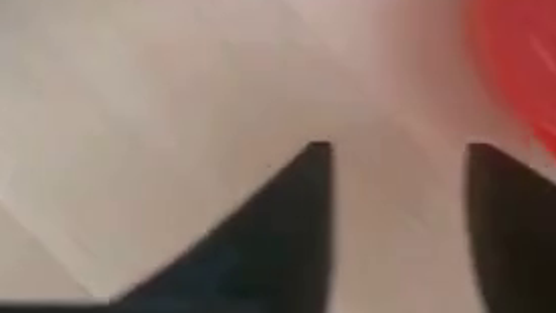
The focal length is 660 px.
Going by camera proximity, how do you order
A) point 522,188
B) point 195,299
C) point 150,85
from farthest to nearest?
point 150,85
point 522,188
point 195,299

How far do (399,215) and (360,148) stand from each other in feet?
0.085

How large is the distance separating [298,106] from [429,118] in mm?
44

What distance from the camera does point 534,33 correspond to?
195 mm

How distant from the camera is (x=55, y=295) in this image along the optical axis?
212 millimetres

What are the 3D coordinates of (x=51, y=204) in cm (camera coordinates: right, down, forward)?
(-7.0, 1.4, 21.2)

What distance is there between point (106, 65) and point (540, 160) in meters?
0.145

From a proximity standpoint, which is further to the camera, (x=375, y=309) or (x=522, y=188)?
(x=375, y=309)

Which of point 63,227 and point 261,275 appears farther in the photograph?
point 63,227

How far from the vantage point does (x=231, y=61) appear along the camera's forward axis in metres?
0.209

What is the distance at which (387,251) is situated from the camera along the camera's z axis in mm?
219

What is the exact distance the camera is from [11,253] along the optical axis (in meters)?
0.212

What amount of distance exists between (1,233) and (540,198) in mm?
176

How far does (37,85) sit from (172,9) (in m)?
0.048

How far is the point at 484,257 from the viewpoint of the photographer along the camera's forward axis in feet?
0.312

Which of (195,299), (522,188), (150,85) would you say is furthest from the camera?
(150,85)

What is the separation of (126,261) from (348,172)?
7.5cm

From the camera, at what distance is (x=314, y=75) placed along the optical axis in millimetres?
211

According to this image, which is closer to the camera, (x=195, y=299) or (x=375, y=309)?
(x=195, y=299)

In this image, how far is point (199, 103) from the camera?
0.210 metres

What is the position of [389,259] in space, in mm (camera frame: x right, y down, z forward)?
(37, 34, 220)

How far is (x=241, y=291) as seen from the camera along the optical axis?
63mm

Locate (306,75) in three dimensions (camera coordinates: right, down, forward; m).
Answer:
(0.009, -0.026, 0.211)
